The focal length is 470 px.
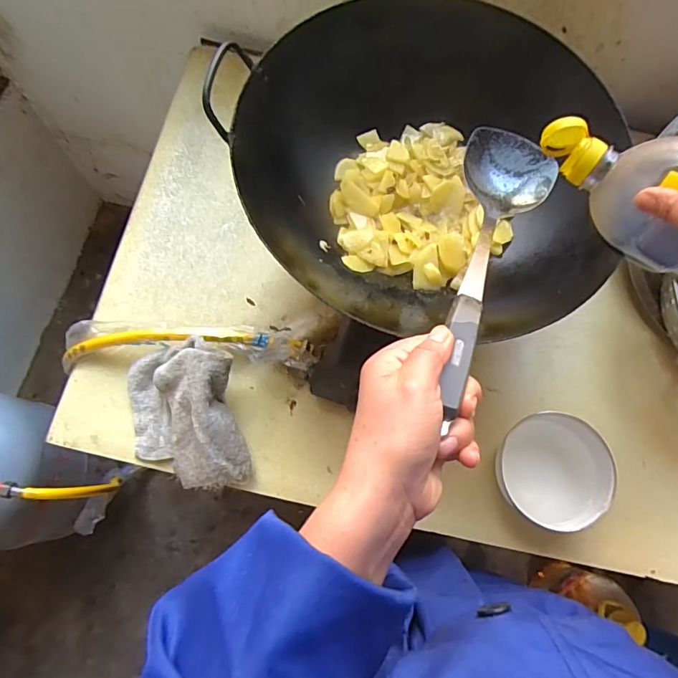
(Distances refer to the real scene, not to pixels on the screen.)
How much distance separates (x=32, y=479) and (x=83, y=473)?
14.8 centimetres

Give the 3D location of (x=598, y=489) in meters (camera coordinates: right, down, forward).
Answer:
(0.333, 0.194, 0.606)

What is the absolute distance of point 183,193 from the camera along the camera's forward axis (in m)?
0.737

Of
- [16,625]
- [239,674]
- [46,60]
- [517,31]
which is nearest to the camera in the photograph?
[239,674]

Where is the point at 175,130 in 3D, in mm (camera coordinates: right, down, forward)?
(-266, -339, 769)

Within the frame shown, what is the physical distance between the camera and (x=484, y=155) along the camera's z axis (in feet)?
1.555

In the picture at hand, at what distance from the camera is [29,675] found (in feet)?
3.760

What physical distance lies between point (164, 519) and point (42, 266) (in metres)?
0.750

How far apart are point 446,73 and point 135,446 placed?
2.092ft

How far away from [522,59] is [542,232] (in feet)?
0.713

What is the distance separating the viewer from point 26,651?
45.32 inches

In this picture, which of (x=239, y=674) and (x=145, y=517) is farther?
(x=145, y=517)

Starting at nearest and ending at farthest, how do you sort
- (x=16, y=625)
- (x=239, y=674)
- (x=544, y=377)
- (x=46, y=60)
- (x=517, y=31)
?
(x=239, y=674)
(x=517, y=31)
(x=544, y=377)
(x=46, y=60)
(x=16, y=625)

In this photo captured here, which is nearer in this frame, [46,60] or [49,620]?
[46,60]

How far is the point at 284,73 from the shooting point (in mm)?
555

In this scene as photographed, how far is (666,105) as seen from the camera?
29.85 inches

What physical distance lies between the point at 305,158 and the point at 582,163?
32.4 cm

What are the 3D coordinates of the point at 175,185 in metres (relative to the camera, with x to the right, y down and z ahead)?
(-0.255, -0.241, 0.740)

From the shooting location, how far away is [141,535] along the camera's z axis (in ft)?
4.030

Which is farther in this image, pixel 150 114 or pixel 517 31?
pixel 150 114

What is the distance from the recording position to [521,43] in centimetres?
58.1

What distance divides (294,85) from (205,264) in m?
0.280

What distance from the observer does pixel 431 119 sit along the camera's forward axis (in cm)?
64.5
